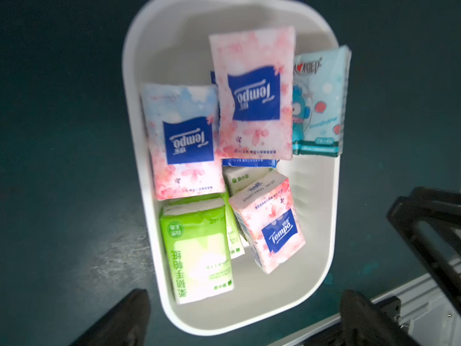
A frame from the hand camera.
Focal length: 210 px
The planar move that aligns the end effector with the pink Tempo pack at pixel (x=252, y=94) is 4 mm right and 75 mm up.
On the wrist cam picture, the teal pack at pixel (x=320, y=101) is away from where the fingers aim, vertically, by 69 mm up.
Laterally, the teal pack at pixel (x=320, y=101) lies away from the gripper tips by 52 mm right.
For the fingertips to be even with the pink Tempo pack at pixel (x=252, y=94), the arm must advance 75 mm.
